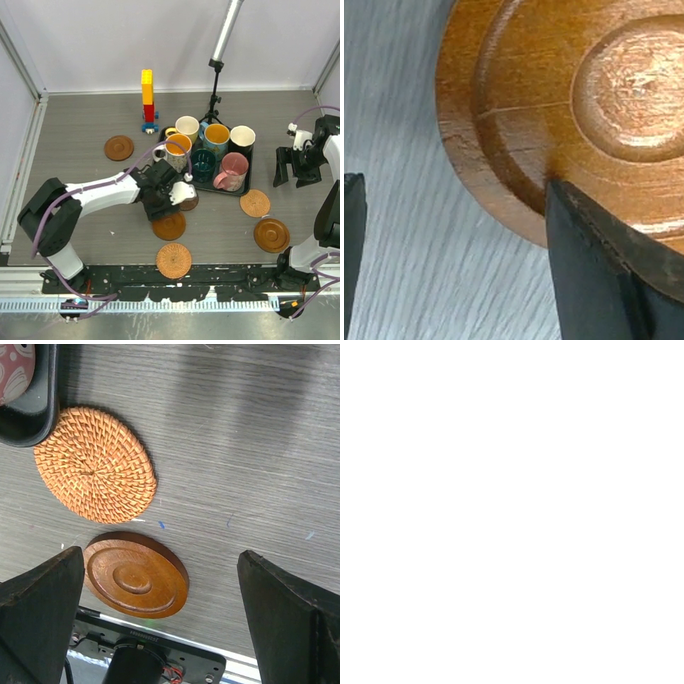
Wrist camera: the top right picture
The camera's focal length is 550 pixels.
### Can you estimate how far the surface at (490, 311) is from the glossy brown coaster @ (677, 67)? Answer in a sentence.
I'd say 106 mm.

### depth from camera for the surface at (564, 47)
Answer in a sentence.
I'd say 131 mm.

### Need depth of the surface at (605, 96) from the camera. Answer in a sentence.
I'd estimate 140 mm.

